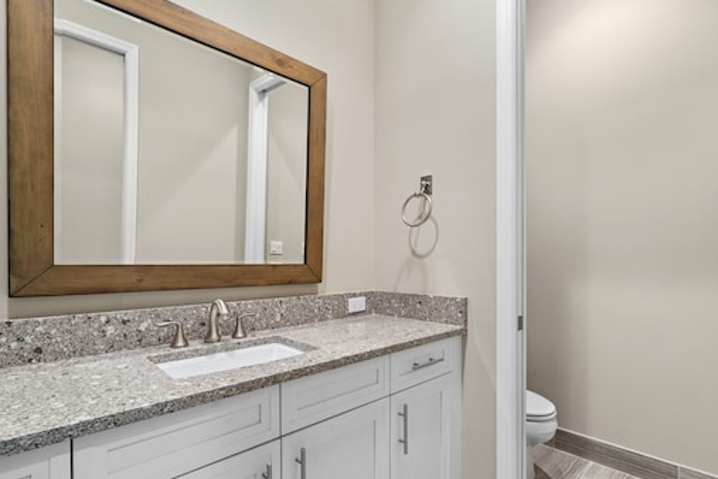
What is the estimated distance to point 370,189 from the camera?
2010 mm

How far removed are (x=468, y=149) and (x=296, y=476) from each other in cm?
131

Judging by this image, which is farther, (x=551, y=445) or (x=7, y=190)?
(x=551, y=445)

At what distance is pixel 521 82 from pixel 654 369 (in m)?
1.56

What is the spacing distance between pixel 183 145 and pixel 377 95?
40.2 inches

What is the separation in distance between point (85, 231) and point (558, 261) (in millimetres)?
2241

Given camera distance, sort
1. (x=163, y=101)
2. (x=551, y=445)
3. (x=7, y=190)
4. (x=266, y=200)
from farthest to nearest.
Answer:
(x=551, y=445) > (x=266, y=200) > (x=163, y=101) > (x=7, y=190)

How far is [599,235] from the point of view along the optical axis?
2.07 metres

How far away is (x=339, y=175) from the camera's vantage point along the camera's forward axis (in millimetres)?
1902

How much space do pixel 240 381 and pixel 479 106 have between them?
1.32 m

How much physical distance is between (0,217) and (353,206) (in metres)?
1.24

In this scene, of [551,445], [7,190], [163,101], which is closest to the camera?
[7,190]

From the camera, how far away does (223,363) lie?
130 cm

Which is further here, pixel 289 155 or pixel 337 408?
pixel 289 155

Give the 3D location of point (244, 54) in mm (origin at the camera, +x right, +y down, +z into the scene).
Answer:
(-430, -701, 1574)

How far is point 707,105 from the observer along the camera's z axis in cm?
174

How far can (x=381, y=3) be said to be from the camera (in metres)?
2.06

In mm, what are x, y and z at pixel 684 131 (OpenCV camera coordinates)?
(1567, -519, 1797)

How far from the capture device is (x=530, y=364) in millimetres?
2328

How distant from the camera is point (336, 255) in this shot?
1.86 metres

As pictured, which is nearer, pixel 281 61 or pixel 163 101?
pixel 163 101

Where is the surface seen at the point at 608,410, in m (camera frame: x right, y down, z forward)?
(1.35, 0.93, 1.98)

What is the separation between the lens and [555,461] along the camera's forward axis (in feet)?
6.67
